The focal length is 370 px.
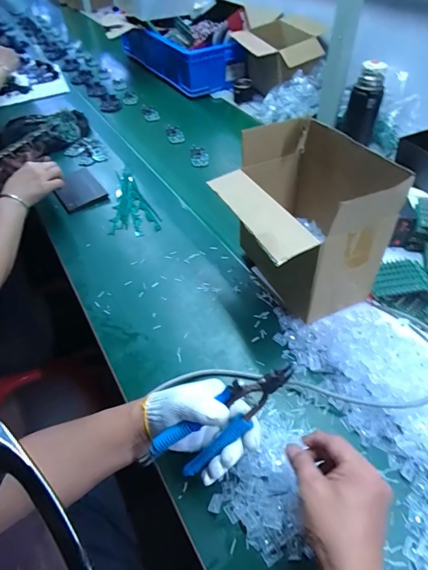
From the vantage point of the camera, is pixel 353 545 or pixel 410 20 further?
pixel 410 20

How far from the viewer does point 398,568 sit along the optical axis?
1.287 ft

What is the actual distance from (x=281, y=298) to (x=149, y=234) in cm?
31.0

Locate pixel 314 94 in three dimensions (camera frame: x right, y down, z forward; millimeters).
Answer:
(280, -534, 1031)

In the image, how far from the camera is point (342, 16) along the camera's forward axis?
77.9 centimetres

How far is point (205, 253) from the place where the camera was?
731 mm

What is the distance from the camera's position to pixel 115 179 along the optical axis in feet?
3.089

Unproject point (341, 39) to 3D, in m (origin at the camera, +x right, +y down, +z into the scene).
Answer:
(0.280, -0.539, 0.807)

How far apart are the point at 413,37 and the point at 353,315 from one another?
32.19 inches

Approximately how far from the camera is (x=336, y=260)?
1.665ft

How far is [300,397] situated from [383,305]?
22.1 centimetres

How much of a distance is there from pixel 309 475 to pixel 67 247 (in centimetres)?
59.1

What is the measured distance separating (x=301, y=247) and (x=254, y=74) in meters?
0.934

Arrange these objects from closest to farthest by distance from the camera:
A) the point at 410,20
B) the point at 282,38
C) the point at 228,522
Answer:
the point at 228,522 < the point at 410,20 < the point at 282,38

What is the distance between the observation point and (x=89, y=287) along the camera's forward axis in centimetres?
66.8

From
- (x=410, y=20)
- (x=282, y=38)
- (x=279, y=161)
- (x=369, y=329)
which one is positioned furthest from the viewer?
(x=282, y=38)

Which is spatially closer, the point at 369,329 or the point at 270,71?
the point at 369,329

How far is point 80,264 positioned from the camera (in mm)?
713

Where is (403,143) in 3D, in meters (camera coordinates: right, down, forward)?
(0.456, -0.340, 0.887)

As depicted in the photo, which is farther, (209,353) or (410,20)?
(410,20)

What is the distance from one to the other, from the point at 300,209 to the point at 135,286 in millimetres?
346

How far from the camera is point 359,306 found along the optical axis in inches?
24.13

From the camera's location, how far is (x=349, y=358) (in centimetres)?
52.0
